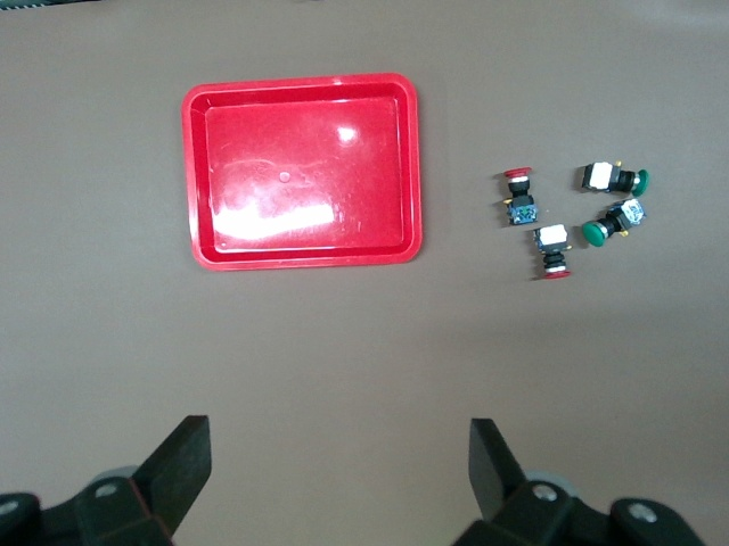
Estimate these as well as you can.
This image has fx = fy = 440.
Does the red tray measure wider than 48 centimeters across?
No.
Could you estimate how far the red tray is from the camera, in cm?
65.1 centimeters.
